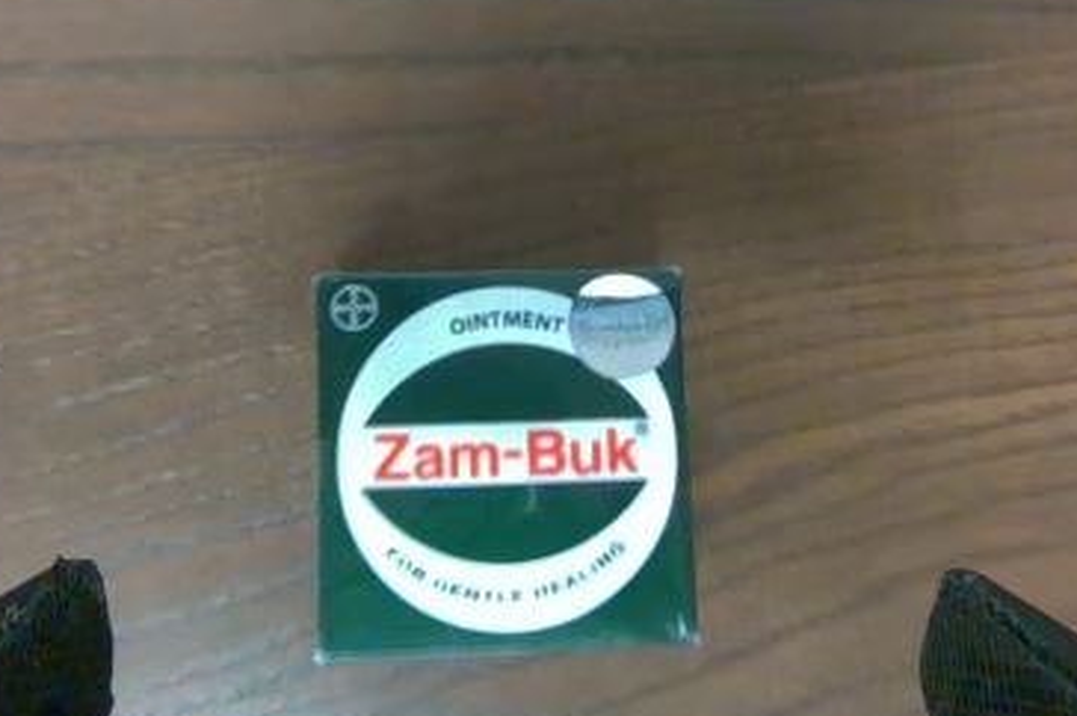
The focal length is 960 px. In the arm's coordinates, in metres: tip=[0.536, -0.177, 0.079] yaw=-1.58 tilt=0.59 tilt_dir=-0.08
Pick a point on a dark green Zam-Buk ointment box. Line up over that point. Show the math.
Dark green Zam-Buk ointment box: at (507, 537)
Going straight down, the gripper lands at: (498, 573)
Error right in the image ~ 0.002 m
Error up in the image ~ 0.006 m
Image right, in the arm's axes = (cos(yaw), sin(yaw)) = (cos(-1.58), sin(-1.58)) = (-0.009, -1.000)
Image up, in the arm's axes = (-sin(yaw), cos(yaw)) = (1.000, -0.009)
Move = error right * image right + error up * image up = 0.002 * (-0.009, -1.000) + 0.006 * (1.000, -0.009) = (0.006, -0.002) m
Target = tip + move = (0.536, -0.177) + (0.006, -0.002) = (0.542, -0.179) m
Distance to move = sqrt(0.006**2 + (-0.002)**2) = 0.006 m
Lined up before the move (within 0.02 m)? 0.006 < 0.02, so yes
